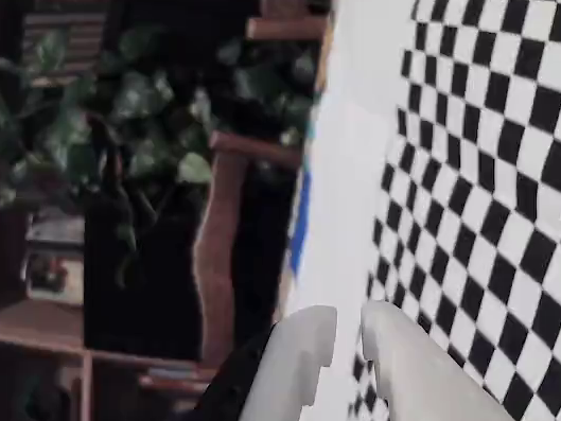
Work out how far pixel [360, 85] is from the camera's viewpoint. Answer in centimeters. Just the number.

47.1

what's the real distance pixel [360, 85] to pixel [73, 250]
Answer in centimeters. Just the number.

99.5

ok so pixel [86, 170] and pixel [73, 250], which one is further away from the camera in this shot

pixel [73, 250]

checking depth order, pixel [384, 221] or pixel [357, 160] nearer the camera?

pixel [384, 221]

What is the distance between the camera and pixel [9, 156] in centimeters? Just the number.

98.8

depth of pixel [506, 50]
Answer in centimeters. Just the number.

25.4

